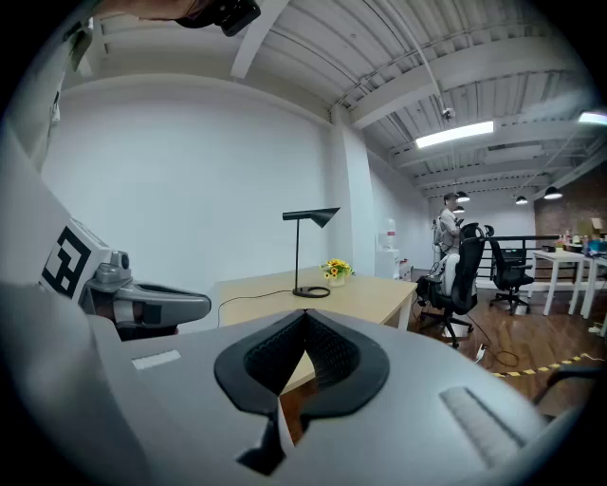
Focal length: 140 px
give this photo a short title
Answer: robot gripper in an office
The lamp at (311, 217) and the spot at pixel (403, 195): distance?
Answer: 3.64 metres
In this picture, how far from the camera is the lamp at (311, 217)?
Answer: 0.74 metres
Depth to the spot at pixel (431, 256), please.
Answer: 4.55 metres
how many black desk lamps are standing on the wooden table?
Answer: there's one black desk lamp on it.
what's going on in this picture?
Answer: a wide fisheye view past a black gripper shows a light wood table with a desk lamp and yellow flowers, with office chairs, white desks and a person in the background.
